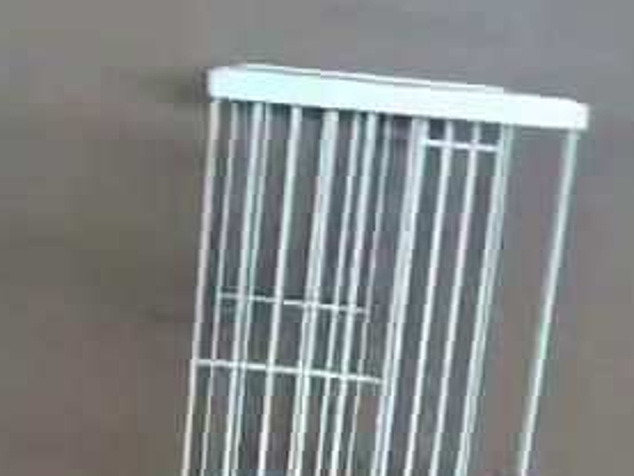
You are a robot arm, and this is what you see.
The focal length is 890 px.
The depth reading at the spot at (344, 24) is 573 mm.
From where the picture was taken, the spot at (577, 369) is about 621 mm away.
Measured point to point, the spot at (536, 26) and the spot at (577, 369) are 236 mm apart.
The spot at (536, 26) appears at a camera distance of 574 mm.
